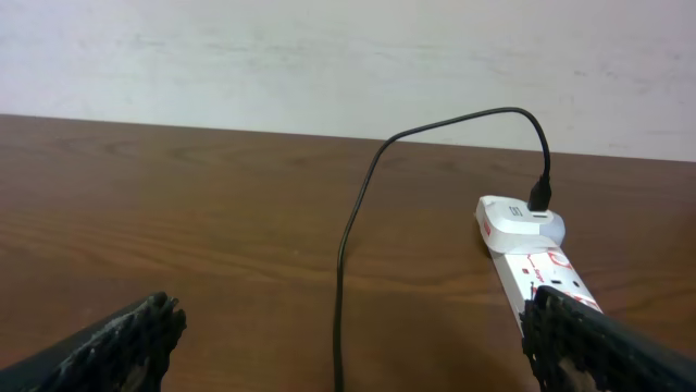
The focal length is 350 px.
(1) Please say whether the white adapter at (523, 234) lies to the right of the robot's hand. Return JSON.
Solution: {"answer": true}
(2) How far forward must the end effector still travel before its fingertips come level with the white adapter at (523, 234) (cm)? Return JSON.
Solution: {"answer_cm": 20}
